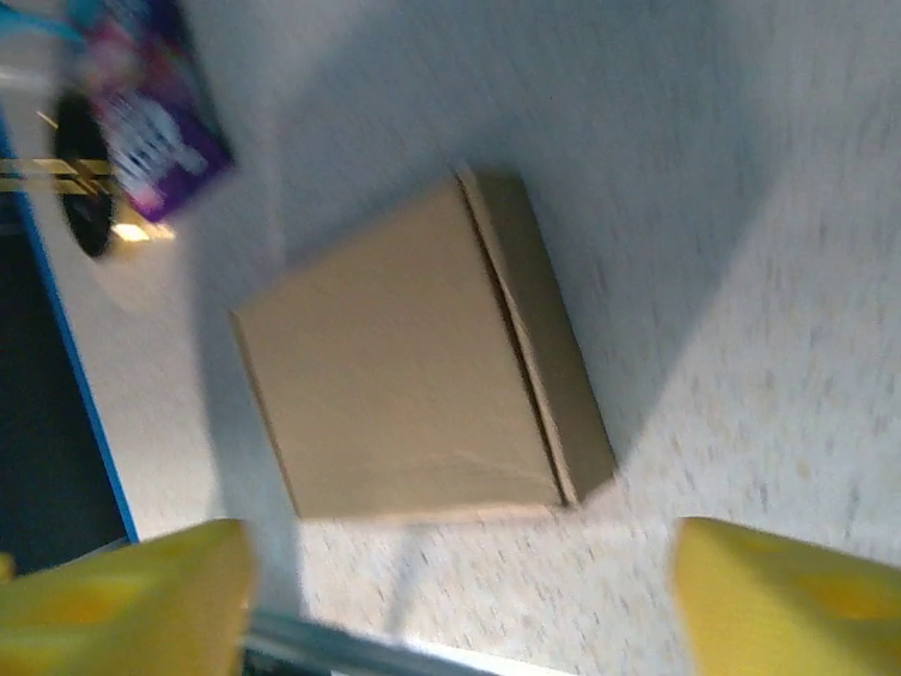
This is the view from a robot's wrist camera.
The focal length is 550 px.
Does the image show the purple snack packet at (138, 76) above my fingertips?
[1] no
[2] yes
[2]
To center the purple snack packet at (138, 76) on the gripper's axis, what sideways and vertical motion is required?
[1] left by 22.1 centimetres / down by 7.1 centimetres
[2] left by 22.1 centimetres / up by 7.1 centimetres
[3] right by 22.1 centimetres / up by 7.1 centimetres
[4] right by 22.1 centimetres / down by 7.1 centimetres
[2]
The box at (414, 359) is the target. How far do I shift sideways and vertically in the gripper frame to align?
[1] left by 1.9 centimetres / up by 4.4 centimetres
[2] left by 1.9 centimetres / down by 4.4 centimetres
[2]
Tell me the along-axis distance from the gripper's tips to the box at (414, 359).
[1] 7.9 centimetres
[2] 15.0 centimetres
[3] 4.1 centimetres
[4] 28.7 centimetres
[2]
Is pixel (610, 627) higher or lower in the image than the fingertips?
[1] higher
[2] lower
[2]
